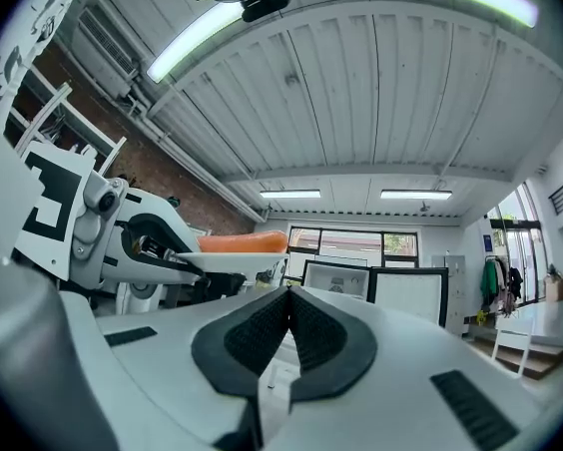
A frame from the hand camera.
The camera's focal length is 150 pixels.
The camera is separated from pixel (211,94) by 1.41 m.
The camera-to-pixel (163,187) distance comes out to 2.23 m.
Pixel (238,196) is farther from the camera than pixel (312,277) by 2.94 m.
